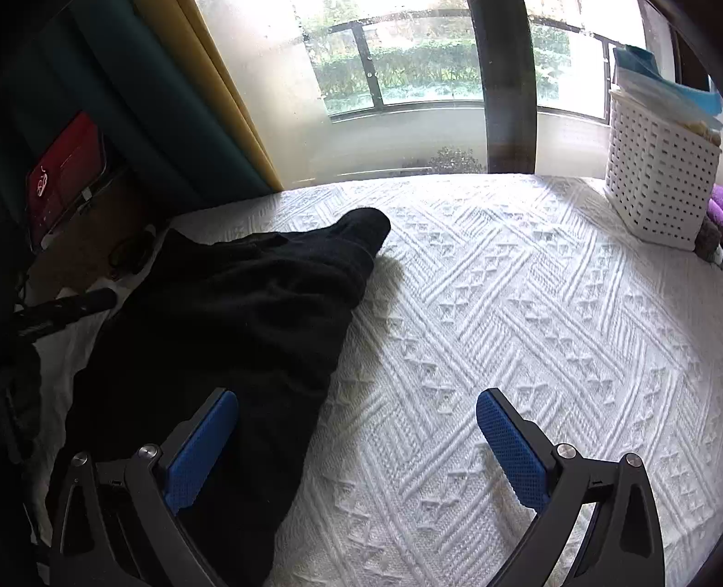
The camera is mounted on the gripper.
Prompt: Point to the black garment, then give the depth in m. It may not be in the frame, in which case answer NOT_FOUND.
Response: (233,326), 0.136 metres

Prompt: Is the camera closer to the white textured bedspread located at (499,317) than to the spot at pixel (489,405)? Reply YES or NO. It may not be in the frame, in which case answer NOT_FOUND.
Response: NO

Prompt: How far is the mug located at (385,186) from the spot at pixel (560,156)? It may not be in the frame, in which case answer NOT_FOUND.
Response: NOT_FOUND

